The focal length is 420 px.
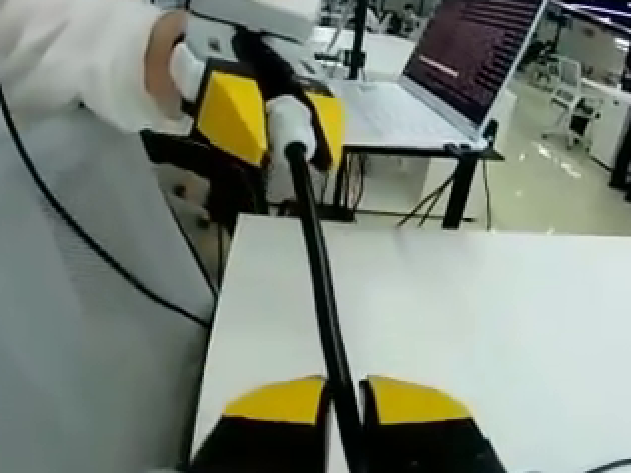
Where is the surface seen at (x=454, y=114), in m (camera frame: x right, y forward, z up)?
(0.210, 0.596, 0.184)

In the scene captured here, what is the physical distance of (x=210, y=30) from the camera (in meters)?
0.21

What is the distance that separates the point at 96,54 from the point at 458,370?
0.43 m

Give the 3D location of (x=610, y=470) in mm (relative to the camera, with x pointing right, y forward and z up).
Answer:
(264, 277, -231)

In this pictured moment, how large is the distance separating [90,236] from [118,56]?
0.14 meters

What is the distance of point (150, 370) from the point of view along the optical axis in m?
0.33

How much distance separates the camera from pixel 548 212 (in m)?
2.47

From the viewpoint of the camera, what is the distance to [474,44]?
0.58 metres

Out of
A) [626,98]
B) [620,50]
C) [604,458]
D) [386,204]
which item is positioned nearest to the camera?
[604,458]

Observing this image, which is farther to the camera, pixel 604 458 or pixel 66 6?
pixel 604 458

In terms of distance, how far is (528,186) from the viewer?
280.7 centimetres

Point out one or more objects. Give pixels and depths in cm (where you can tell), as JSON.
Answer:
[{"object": "cable", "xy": [320, 290]}, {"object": "gland", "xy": [288, 126], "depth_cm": 15.9}]

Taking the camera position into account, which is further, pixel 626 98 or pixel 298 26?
pixel 626 98

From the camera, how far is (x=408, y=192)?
2204 mm

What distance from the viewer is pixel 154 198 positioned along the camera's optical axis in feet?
1.26

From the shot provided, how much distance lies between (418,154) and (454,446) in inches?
19.52

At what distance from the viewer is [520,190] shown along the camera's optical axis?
107.86 inches

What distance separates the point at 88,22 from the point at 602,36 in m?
6.20
